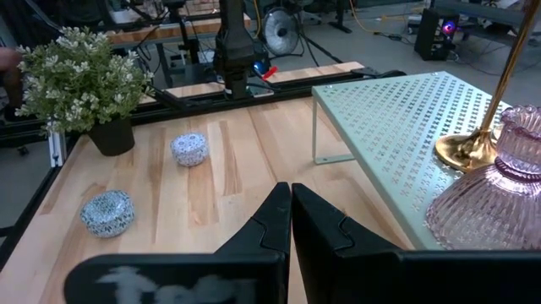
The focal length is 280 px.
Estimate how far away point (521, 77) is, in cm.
259.9
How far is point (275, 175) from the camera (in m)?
0.459
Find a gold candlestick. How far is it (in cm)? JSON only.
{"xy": [467, 151], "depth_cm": 25.1}
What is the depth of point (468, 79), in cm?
261.7
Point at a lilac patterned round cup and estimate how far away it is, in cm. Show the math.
Pixel: (188, 144)
Edge pixels: (173, 154), (207, 145)
Size in the image = sqrt((207 - 173)**2 + (154 - 145)**2) = 35 px
Actual size ~ 6.0 cm
Distance = focal length * actual size / size in the image = 280 * 6.0 / 35 = 48.0 cm
